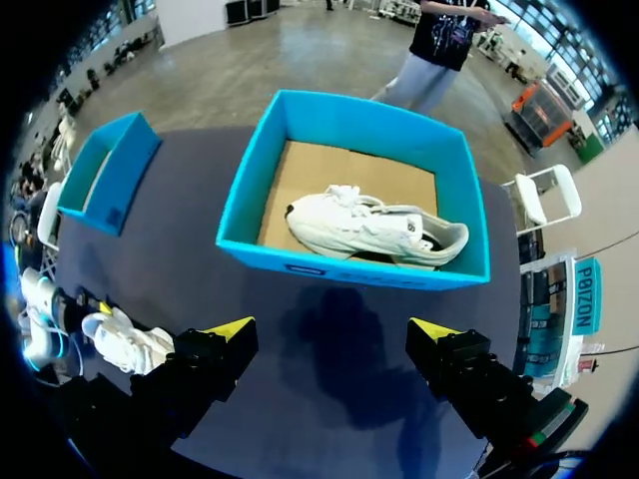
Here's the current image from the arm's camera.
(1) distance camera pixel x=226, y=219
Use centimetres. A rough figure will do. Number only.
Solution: 23
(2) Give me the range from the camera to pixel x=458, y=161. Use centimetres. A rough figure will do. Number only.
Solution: 34
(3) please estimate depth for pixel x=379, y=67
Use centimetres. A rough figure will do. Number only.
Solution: 184
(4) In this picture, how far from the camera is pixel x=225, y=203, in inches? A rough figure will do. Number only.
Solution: 15
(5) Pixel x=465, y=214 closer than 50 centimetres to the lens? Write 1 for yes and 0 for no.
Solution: 1
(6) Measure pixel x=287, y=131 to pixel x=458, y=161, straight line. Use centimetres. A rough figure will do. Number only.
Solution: 36
